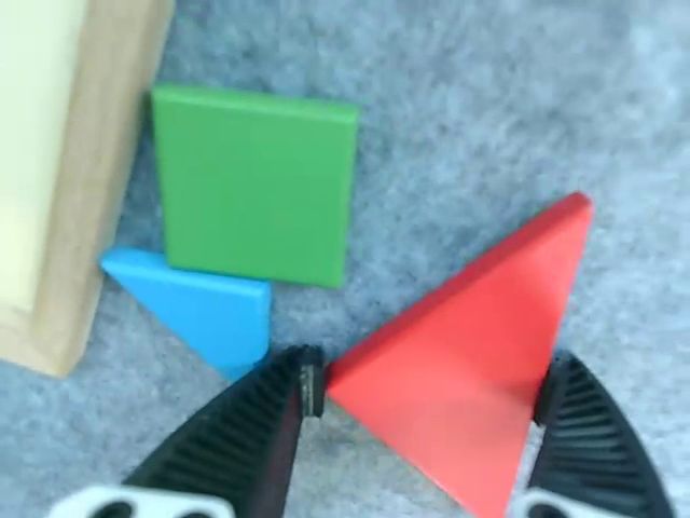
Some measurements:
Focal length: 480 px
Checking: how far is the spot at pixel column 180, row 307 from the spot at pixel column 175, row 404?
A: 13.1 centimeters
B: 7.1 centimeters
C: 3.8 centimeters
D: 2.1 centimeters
C
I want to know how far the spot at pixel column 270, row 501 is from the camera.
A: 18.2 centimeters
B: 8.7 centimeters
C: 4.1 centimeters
B
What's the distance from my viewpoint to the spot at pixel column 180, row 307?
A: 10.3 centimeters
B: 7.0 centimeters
A
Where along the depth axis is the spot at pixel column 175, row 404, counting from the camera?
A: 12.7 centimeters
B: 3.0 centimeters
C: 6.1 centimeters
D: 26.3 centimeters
A
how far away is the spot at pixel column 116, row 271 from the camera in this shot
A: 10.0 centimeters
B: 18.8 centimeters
A
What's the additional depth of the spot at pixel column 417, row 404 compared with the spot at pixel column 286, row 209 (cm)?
2.2 centimeters
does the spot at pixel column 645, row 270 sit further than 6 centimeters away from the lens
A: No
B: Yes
B
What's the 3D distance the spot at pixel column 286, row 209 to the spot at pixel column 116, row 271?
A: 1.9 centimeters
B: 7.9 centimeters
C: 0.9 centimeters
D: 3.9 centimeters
D
